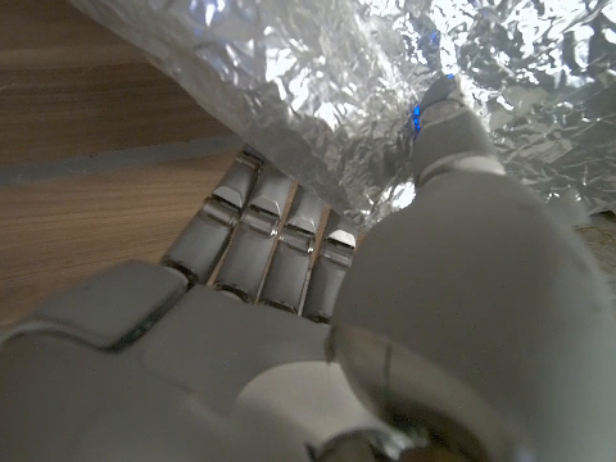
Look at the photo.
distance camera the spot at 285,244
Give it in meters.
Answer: Looks like 0.119 meters.
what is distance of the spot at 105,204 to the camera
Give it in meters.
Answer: The camera is 0.303 meters from the spot at 105,204.
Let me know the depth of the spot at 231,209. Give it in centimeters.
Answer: Close to 11.3 centimeters.
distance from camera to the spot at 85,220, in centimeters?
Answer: 31.2 centimeters.
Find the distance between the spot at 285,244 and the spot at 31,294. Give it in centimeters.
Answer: Best guess: 47.3 centimeters.
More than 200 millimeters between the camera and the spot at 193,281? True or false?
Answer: false
